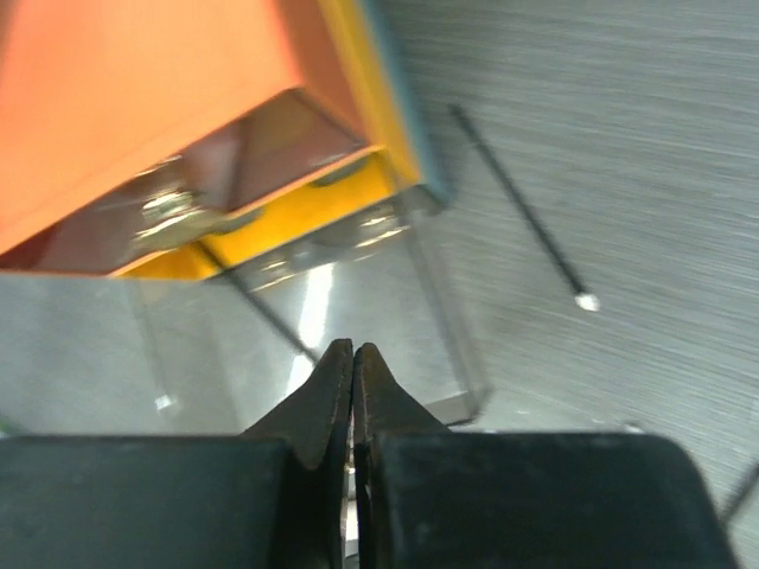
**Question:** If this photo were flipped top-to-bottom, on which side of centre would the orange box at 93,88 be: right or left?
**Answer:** left

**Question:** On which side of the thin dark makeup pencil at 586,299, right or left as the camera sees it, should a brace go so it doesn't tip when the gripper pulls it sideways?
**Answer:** left

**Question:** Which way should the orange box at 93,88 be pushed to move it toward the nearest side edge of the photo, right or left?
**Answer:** left

